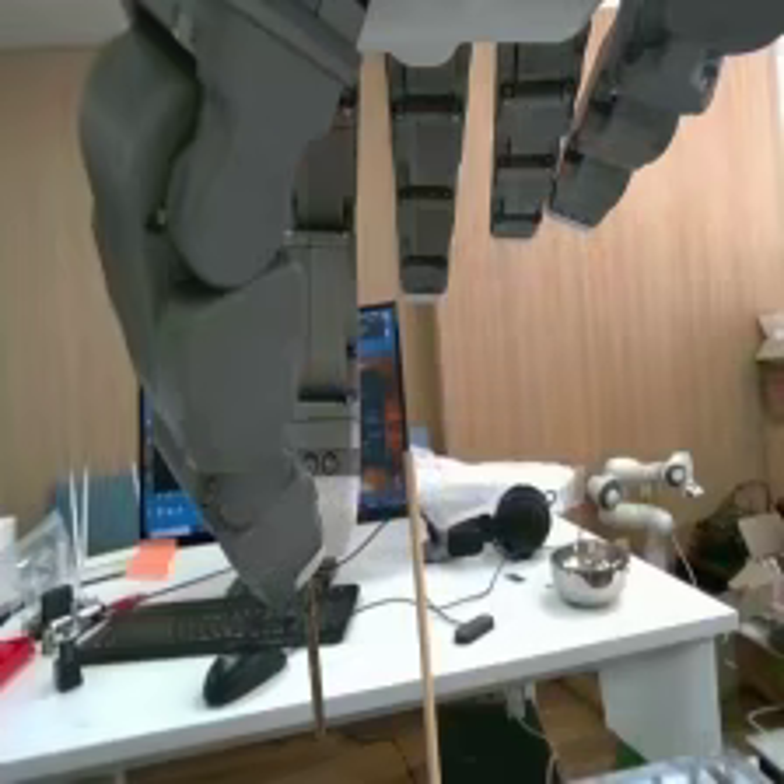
width (the metal bowl at 589,572) ... 4 inches
camera range to the metal bowl at 589,572 ... 27 inches
